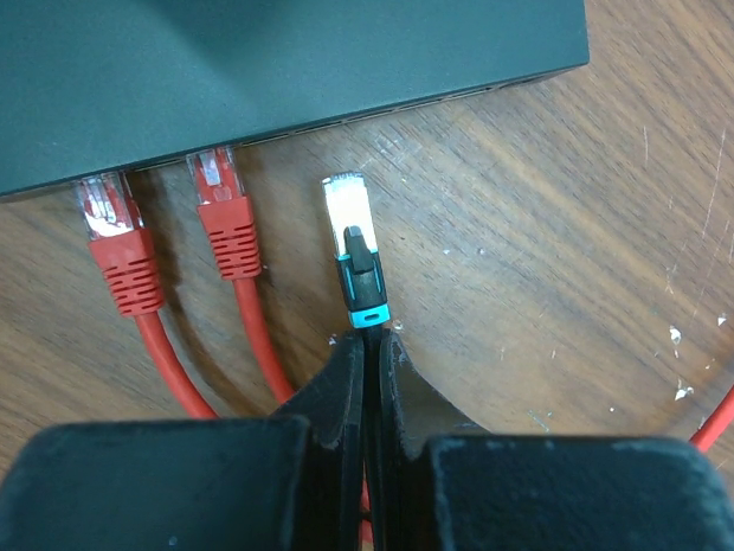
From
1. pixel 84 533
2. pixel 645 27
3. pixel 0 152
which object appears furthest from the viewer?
pixel 645 27

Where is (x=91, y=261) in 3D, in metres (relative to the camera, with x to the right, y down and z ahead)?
(-0.079, -0.004, 0.135)

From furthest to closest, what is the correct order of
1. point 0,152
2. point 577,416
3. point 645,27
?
point 577,416
point 645,27
point 0,152

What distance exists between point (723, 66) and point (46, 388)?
0.238 m

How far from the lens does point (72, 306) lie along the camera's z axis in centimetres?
13.7

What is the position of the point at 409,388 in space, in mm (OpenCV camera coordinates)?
(9, 24, 98)

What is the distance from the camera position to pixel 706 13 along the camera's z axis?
0.146 m

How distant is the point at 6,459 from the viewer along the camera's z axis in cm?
14.3

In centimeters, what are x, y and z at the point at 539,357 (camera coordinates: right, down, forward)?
(6.1, 2.9, 16.2)

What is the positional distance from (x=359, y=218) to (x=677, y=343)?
0.132m

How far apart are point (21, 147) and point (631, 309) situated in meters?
0.187

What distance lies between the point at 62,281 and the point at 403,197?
10.3 cm

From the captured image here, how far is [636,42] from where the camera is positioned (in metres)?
0.145

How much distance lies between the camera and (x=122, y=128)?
0.351ft

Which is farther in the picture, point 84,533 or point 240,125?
point 240,125

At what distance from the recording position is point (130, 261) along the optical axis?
12.0 cm

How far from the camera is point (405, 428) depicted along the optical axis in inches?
2.99

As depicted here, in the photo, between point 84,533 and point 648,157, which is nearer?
point 84,533

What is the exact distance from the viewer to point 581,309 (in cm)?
16.1

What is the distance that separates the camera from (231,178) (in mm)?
120

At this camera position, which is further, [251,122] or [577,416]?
[577,416]

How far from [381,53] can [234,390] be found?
0.352ft
